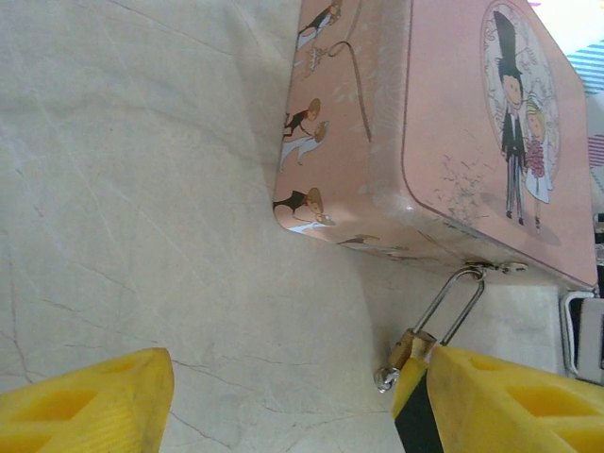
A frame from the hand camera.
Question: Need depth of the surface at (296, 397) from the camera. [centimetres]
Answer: Approximately 20.1 centimetres

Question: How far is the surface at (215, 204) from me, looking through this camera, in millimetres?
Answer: Approximately 183 millimetres

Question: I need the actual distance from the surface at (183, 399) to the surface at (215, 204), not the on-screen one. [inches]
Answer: Approximately 3.6 inches

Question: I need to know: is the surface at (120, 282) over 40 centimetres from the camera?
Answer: No

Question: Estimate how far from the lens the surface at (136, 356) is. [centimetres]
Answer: Approximately 8.4 centimetres

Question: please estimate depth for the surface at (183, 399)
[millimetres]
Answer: Approximately 163 millimetres

